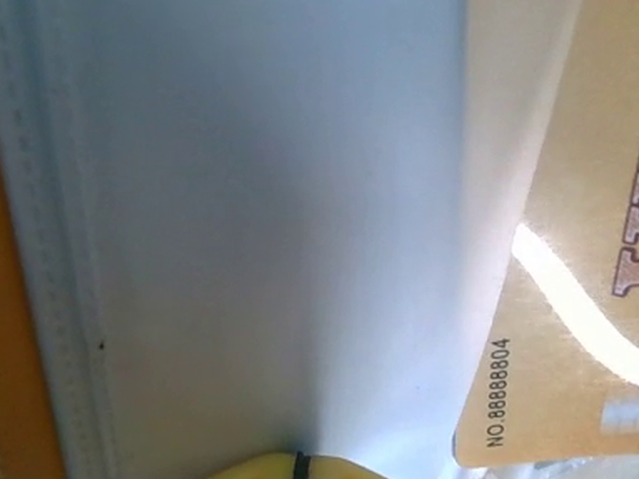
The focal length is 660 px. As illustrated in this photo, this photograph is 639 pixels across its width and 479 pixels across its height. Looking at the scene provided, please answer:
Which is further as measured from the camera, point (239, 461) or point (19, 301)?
point (239, 461)

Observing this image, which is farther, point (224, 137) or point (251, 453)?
point (251, 453)

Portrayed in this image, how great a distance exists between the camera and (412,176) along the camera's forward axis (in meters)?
0.07

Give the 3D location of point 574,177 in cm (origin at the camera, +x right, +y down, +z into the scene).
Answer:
(3.0, -0.7, 7.9)

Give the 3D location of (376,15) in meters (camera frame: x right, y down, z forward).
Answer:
(0.005, -0.021, 0.062)

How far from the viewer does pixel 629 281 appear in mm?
89

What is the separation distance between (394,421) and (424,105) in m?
0.05

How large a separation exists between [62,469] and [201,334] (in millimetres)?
24

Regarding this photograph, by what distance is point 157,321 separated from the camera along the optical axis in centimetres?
7.1

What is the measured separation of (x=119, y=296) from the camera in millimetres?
67

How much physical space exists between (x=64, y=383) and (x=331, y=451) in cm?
4.1

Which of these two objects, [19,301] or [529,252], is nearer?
[19,301]

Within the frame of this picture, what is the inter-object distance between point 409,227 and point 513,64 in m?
0.02

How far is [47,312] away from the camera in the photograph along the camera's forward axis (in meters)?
0.06

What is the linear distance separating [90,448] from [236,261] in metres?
0.03

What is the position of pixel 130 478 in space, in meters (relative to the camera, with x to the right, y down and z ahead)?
(-0.024, 0.030, 0.081)

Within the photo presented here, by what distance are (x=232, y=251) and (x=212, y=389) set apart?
0.02 meters

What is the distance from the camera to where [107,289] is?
66 millimetres

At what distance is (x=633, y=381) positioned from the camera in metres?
0.10

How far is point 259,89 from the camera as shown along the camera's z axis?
0.06m

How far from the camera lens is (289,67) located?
6.1cm
